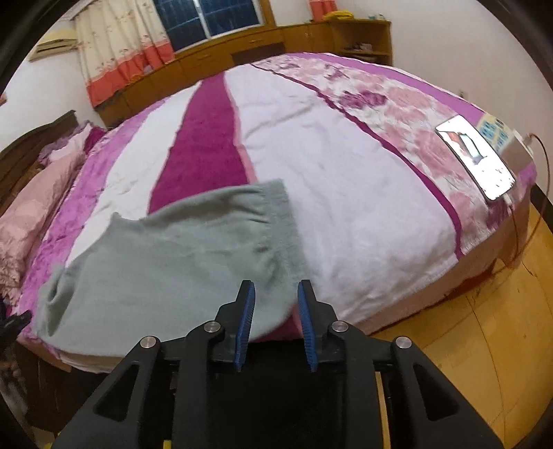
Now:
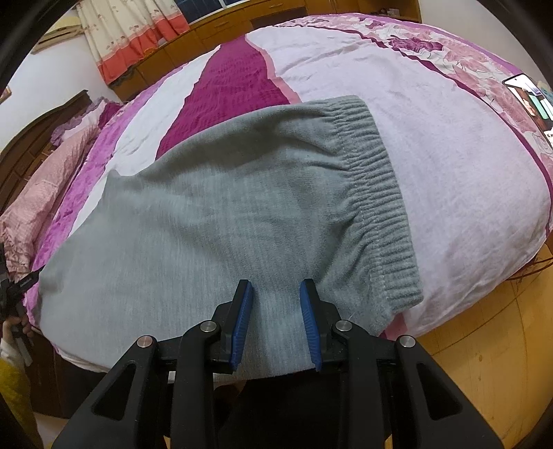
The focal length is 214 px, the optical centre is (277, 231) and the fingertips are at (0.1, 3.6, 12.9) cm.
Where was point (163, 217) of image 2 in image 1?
[158, 251]
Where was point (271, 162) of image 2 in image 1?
[228, 219]
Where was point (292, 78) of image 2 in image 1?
[251, 146]
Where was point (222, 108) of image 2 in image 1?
[198, 169]
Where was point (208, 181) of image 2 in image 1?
[190, 229]
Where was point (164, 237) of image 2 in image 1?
[158, 265]
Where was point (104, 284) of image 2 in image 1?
[110, 298]
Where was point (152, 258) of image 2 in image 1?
[150, 280]
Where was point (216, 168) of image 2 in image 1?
[195, 221]
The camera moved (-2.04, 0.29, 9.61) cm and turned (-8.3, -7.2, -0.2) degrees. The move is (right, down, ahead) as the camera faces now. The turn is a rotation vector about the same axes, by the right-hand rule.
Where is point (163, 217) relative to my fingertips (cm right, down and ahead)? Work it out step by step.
In image 1: (158, 251)
Lens distortion: too large to triangulate
Depth by eye ≈ 15.0 cm
Right of the camera ≈ -8.9 cm
Down from the camera ≈ -1.2 cm
Offset = (right, down, depth) − fingertips = (-8.9, -1.2, 15.0) − (0.1, 3.6, 12.9) = (-9.0, -4.8, 2.1) cm
Between the fingers? no
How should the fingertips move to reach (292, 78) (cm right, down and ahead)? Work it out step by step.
In image 1: (251, 146)
Lens distortion: too large to triangulate
Depth by eye ≈ 21.8 cm
Right of the camera ≈ 2.0 cm
Down from the camera ≈ -19.3 cm
Offset = (right, down, depth) − fingertips = (2.0, -19.3, 21.8) − (0.1, 3.6, 12.9) = (1.9, -22.9, 8.9) cm
Between the fingers? no
